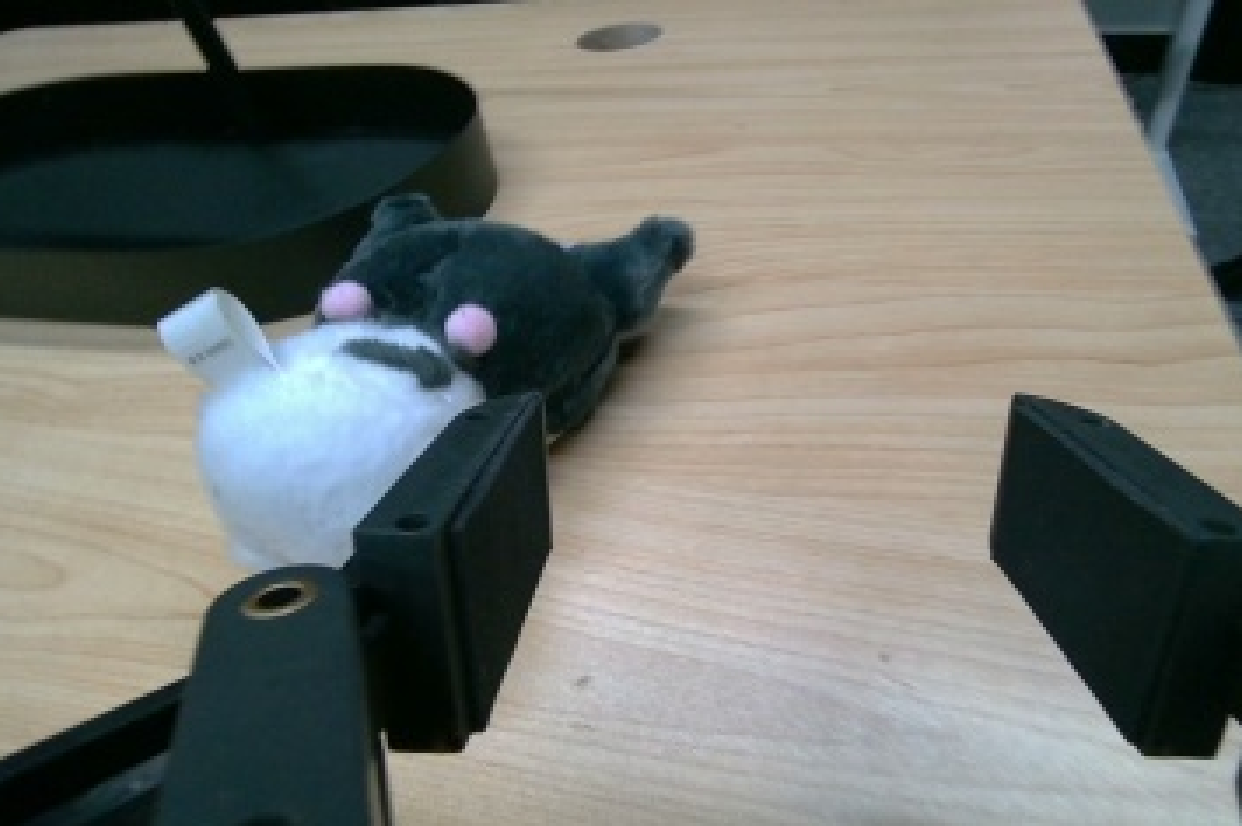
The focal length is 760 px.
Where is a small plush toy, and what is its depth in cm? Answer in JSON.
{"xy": [477, 313], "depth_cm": 16.1}
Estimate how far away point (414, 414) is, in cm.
14.3
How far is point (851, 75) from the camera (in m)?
0.355
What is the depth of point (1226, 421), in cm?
17.6
